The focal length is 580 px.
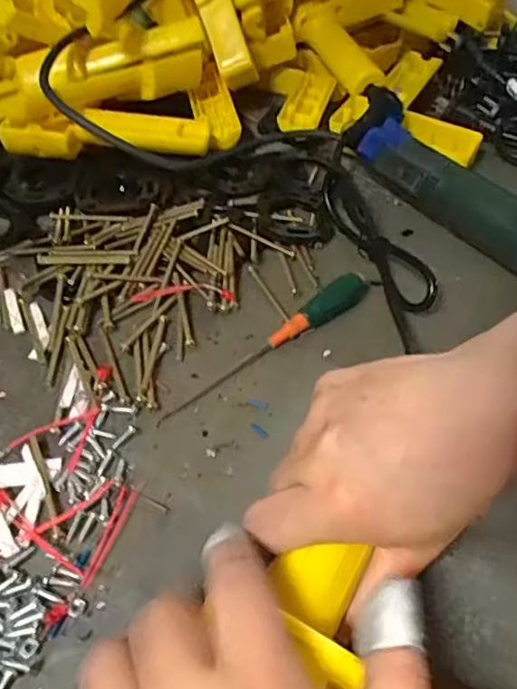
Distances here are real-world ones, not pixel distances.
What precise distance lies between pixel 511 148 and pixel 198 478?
15.34 inches

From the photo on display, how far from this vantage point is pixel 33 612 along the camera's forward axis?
23.3cm

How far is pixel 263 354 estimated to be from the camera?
329mm

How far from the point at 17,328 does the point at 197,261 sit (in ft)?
0.376

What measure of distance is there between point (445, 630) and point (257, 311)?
0.200 m

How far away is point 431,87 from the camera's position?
1.792ft

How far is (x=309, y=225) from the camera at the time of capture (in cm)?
40.2

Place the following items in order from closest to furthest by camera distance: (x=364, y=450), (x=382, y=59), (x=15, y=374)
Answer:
1. (x=364, y=450)
2. (x=15, y=374)
3. (x=382, y=59)

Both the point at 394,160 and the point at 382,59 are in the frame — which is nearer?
the point at 394,160

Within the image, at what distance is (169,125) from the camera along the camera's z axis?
0.433m

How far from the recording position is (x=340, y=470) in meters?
0.205

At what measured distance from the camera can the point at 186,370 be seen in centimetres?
32.4

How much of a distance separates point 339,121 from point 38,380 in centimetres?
31.8

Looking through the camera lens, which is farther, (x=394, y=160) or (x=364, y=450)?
(x=394, y=160)

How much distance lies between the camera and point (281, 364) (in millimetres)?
326

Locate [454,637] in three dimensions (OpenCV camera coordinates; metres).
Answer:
(0.080, 0.120, 0.234)

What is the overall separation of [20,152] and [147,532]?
0.298 meters

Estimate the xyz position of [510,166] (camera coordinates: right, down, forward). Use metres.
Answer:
(0.206, -0.146, 0.469)

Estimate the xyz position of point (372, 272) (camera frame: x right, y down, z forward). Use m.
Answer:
(0.075, -0.047, 0.376)

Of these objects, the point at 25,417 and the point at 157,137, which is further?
the point at 157,137

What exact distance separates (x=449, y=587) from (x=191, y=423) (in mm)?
143

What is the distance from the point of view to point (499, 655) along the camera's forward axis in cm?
23.0

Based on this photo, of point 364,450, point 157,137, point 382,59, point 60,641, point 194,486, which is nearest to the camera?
point 364,450
